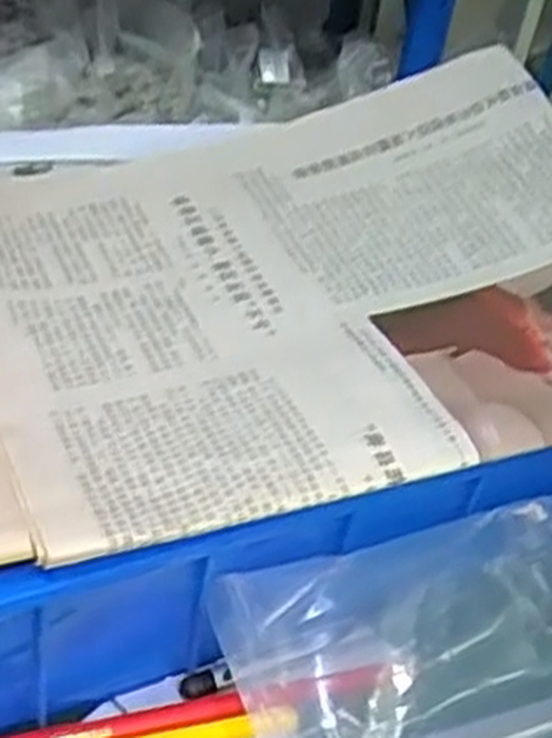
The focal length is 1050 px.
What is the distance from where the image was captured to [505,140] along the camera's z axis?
1.402ft

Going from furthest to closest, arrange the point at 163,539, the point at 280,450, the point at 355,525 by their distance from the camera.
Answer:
1. the point at 355,525
2. the point at 280,450
3. the point at 163,539

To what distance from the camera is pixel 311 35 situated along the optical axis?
1768 mm

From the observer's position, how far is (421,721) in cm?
34.2

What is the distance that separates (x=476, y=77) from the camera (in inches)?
17.34

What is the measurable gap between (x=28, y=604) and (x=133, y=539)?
1.41 inches

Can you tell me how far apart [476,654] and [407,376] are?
0.103 m

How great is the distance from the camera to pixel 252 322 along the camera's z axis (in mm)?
364

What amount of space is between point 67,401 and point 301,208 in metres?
0.134

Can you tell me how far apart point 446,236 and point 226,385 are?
118 mm

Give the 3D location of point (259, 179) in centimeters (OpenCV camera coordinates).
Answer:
(-0.7, -7.4, 42.0)

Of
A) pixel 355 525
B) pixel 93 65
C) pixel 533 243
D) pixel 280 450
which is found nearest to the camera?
pixel 280 450

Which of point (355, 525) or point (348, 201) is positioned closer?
point (355, 525)

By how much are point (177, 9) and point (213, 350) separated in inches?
56.29

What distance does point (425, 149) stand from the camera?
42.8cm

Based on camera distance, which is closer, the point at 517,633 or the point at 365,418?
the point at 365,418

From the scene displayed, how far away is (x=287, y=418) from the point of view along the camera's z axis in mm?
325

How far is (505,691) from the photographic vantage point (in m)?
0.360

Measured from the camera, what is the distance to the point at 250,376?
340 mm

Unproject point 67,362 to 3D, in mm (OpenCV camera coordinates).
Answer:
(-68, -2, 342)

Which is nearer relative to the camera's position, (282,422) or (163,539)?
(163,539)

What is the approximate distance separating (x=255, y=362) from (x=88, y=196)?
0.113 meters

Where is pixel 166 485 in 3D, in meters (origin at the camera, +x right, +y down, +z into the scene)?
(-0.032, 0.034, 0.301)
